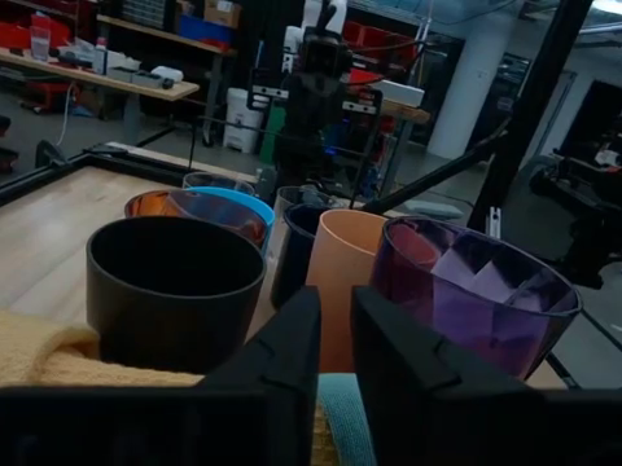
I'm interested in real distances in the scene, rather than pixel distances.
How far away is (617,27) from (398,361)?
6.786 metres

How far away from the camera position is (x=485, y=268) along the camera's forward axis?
22.3 cm

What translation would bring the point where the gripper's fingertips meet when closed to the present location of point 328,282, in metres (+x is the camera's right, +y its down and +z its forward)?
(0.003, 0.012, 0.161)

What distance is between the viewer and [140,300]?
0.157m

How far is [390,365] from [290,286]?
12.13 inches

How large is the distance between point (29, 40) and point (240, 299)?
2708 millimetres

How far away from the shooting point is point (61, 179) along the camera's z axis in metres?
0.656

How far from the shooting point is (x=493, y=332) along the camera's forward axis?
0.518ft

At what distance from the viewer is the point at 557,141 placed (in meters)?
5.627

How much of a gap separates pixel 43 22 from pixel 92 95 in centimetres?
176.0

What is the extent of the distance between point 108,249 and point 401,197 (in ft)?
2.137

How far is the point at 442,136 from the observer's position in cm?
564.0

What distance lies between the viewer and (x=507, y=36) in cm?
522.3

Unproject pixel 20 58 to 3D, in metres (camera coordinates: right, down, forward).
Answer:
(-1.404, -0.840, 1.984)

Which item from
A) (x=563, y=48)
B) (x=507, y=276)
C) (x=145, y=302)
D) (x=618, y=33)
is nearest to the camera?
(x=145, y=302)

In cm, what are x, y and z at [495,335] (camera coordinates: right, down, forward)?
(6.9, 3.9, 15.8)

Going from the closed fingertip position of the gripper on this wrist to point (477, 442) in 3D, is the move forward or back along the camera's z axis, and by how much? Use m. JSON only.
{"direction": "back", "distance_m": 0.061}

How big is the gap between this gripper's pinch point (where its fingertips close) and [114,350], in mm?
109

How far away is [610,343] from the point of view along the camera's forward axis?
2648mm

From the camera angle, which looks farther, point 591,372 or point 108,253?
point 591,372

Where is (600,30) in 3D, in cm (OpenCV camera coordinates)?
(359.0, -251.5, 524.2)

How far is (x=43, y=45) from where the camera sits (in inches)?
84.68

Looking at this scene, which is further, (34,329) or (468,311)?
(468,311)

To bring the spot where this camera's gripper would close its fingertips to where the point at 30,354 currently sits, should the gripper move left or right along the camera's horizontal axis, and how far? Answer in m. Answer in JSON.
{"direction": "left", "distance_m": 0.080}

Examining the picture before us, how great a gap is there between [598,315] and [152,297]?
3.572 metres

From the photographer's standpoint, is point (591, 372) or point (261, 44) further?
point (261, 44)

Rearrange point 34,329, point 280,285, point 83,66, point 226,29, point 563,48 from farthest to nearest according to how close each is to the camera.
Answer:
point 226,29, point 83,66, point 563,48, point 280,285, point 34,329
